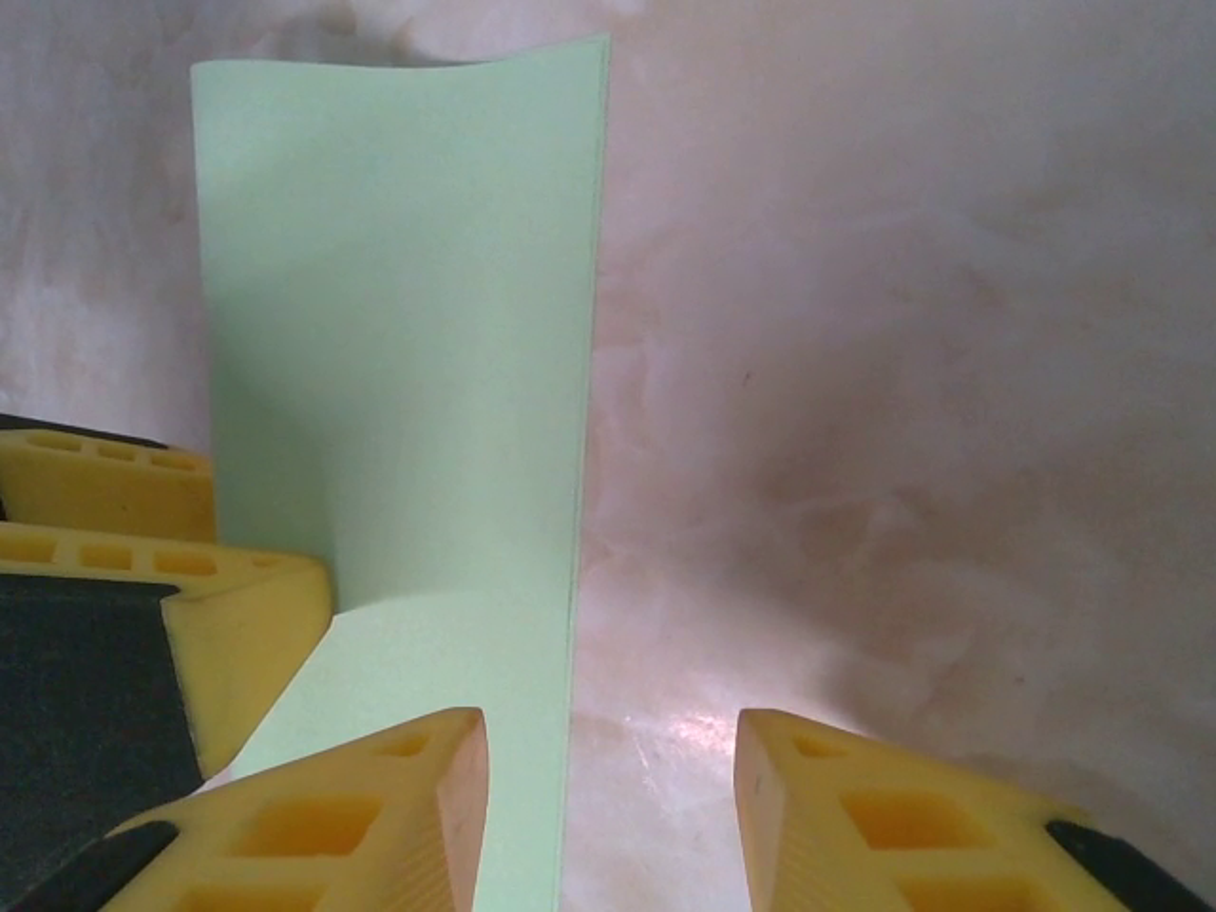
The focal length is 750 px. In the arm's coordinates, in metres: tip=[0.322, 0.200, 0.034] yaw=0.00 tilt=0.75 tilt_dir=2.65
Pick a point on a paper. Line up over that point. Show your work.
Paper: at (418, 342)
Where the gripper would land: (714, 685)
Offset right in the image ≈ -0.065 m
Offset up in the image ≈ 0.053 m
Image right, in the arm's axes = (cos(yaw), sin(yaw)) = (cos(0.00), sin(0.00)) = (1.000, 0.000)
Image up, in the arm's axes = (-sin(yaw), cos(yaw)) = (0.000, 1.000)
Move = offset right * image right + offset up * image up = -0.065 * (1.000, 0.000) + 0.053 * (0.000, 1.000) = (-0.065, 0.053) m
New position = tip + move = (0.322, 0.200) + (-0.065, 0.053) = (0.257, 0.253) m
Length of the move = sqrt((-0.065)^2 + 0.053^2) = 0.084 m
Already lined up (within 0.02 m)? 0.084 >= 0.02, so no
